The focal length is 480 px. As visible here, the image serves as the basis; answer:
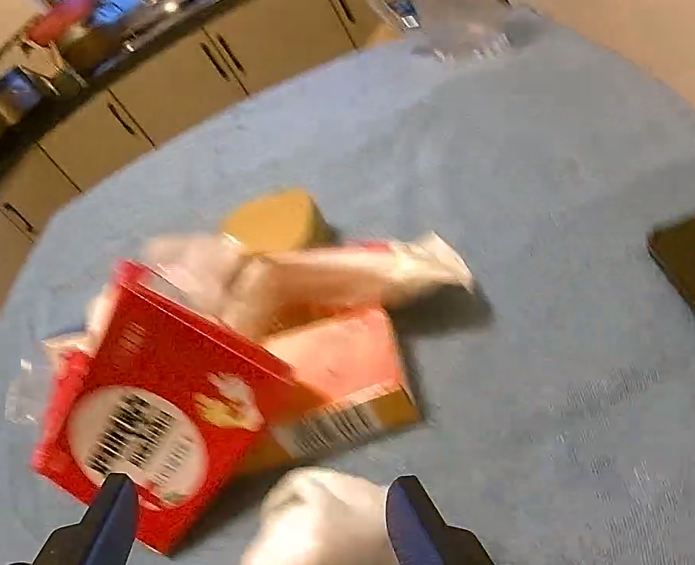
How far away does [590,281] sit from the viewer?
205mm

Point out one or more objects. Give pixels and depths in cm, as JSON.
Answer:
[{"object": "red box", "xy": [153, 418], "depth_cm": 16.6}]

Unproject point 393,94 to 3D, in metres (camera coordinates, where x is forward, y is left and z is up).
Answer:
(0.415, -0.048, 0.173)

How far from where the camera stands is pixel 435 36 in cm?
42.3

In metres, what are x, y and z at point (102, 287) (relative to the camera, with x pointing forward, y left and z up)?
(0.382, 0.215, 0.000)

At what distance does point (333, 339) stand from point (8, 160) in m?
1.536

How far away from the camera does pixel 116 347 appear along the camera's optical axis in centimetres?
15.7

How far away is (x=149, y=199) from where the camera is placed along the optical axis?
46.9cm

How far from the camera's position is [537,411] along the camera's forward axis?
174mm

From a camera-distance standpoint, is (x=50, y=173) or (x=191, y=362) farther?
(x=50, y=173)

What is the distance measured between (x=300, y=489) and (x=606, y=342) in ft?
0.460

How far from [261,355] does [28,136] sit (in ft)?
5.425

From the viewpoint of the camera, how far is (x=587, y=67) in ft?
1.121

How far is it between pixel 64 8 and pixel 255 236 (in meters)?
1.811

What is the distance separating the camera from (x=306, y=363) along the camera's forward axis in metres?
0.203

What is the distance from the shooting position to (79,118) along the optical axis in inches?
53.20

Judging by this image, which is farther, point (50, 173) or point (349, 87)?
point (50, 173)

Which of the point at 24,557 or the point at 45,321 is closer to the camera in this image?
the point at 24,557
